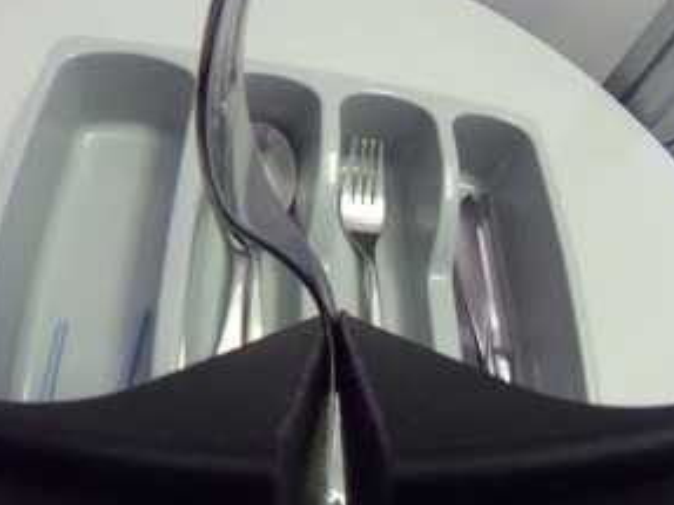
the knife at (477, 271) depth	307 millimeters
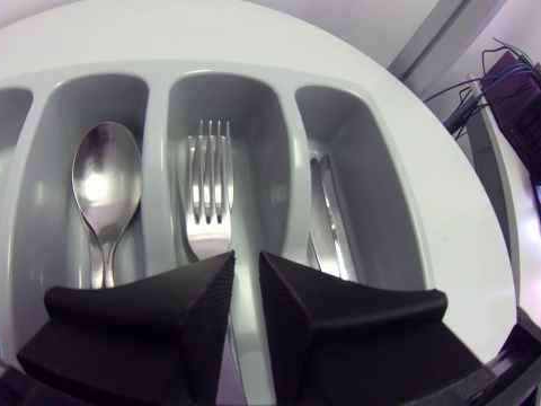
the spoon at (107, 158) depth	113 millimeters
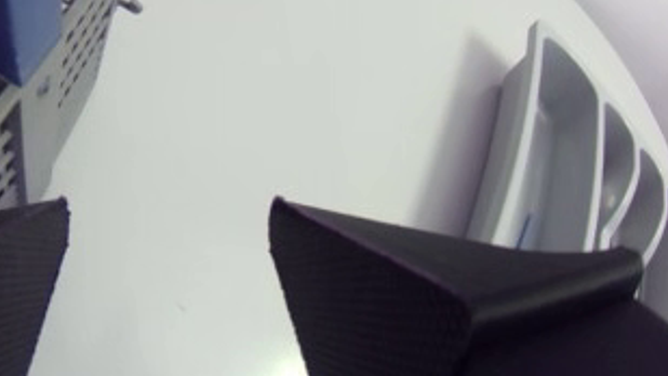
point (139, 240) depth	206 millimeters
